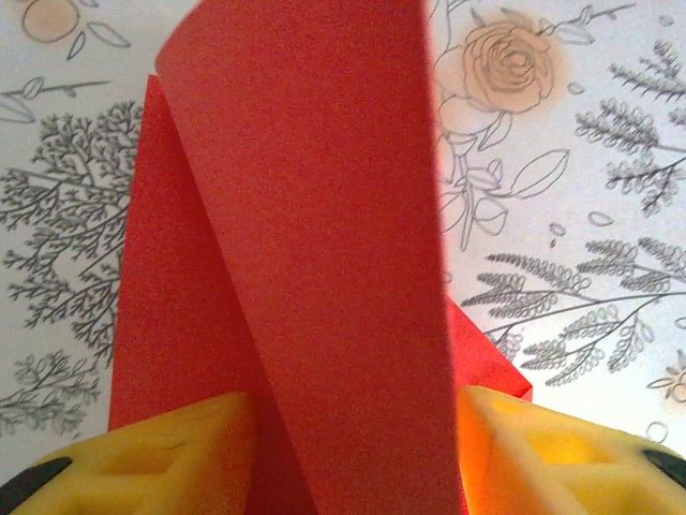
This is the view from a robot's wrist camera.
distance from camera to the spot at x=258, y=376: 9.5 cm
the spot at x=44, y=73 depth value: 9.6 cm
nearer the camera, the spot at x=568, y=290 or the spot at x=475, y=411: the spot at x=475, y=411
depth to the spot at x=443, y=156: 10.8 cm
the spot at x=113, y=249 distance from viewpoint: 9.5 cm
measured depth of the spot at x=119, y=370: 9.2 cm
